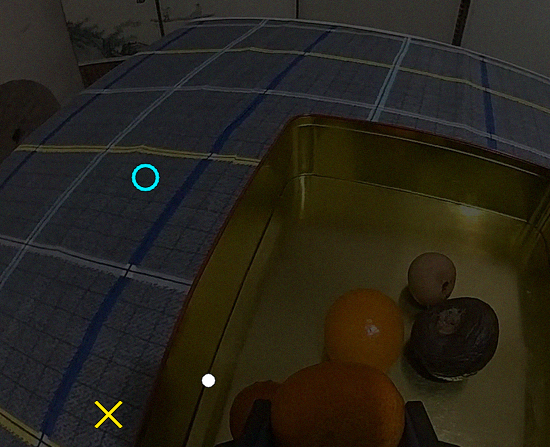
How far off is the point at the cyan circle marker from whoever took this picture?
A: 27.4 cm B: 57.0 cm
A: 27.4 cm
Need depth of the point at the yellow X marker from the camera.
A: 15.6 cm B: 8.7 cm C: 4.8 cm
A: 15.6 cm
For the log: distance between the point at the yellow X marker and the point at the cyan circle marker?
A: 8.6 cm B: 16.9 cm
B: 16.9 cm
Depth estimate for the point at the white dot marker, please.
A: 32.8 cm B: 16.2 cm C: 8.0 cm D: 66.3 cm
B: 16.2 cm
